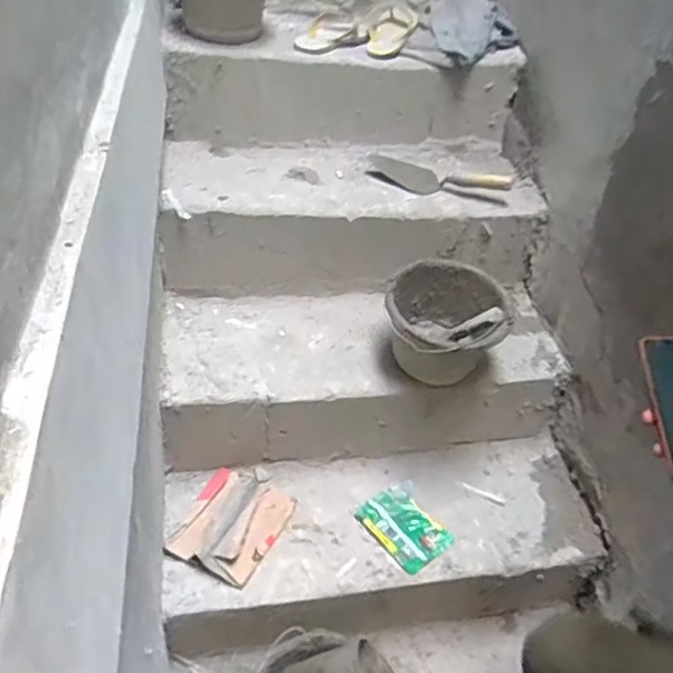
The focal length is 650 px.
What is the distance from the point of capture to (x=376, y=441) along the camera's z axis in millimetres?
1347

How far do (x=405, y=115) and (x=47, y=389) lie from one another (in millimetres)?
1279

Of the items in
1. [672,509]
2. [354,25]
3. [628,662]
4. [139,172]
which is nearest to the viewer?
[628,662]

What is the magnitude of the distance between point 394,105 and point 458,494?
33.85 inches

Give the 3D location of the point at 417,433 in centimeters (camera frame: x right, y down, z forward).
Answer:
(16.9, 20.2, 136.3)

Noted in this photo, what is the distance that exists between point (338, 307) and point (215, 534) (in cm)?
53.0

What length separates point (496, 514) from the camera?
128.2 cm

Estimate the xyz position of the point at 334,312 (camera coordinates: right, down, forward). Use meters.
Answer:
(-0.004, -0.051, 1.392)

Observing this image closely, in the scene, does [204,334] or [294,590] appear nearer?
[294,590]

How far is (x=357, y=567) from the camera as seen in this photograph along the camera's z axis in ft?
3.836

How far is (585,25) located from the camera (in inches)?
46.06

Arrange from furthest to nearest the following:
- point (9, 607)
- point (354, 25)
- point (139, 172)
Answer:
point (354, 25) > point (139, 172) > point (9, 607)

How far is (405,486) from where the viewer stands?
1.290 m

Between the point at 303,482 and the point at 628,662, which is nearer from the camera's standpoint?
the point at 628,662

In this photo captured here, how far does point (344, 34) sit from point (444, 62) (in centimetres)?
24.1

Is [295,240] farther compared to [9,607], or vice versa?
[295,240]

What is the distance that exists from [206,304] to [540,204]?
0.740 metres

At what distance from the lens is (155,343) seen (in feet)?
4.016

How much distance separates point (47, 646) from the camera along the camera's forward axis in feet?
1.067

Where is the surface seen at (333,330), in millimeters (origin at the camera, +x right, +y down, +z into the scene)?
(-6, -13, 1338)

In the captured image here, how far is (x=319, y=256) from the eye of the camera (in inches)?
53.29

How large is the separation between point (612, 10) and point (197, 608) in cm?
123.6

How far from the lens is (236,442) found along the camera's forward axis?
48.70 inches
